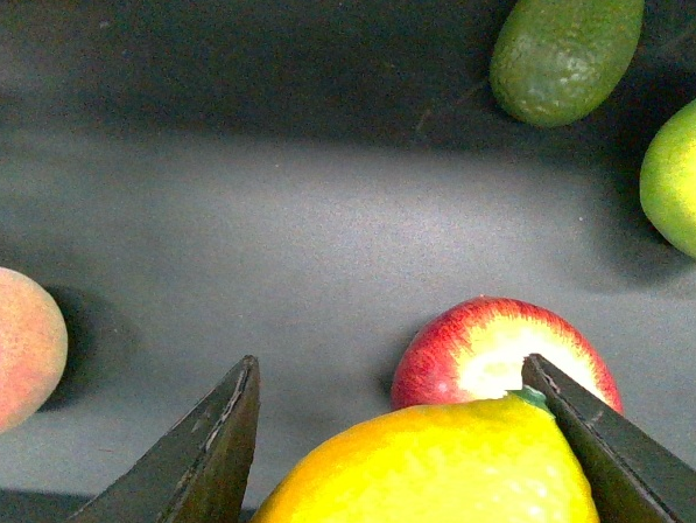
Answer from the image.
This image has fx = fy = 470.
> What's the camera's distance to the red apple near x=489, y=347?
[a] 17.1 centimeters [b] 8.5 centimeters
[a] 17.1 centimeters
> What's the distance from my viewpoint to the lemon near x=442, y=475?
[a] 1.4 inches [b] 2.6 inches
[b] 2.6 inches
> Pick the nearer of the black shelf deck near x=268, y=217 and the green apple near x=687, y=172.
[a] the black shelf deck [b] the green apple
[b] the green apple
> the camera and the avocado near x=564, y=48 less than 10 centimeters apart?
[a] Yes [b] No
[b] No
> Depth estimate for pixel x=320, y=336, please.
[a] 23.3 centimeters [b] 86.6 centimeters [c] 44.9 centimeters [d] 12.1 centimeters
[a] 23.3 centimeters
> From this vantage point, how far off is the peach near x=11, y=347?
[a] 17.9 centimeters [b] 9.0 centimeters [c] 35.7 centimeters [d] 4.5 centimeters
[a] 17.9 centimeters
